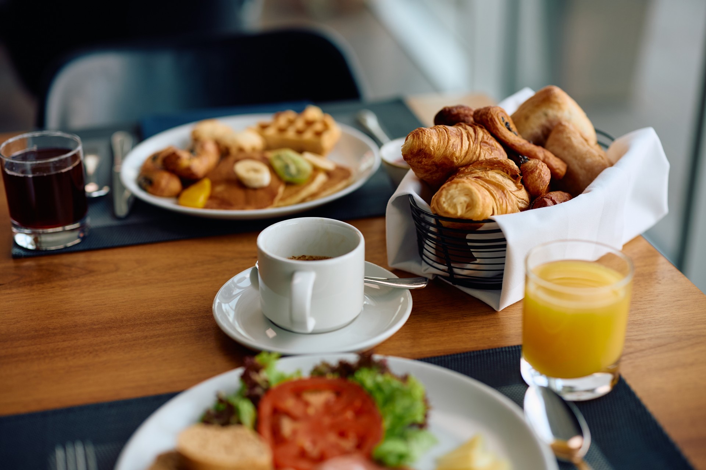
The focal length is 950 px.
- the white plate of pastries at (251, 165) measured length: 274 millimetres
- the navy blue placemat at (193, 226) measured length: 430 millimetres
- the wire bread basket real-world length: 186 millimetres
- the wire bread basket depth estimate: 777 millimetres
- viewer distance to the white napkin at (570, 219): 759 millimetres
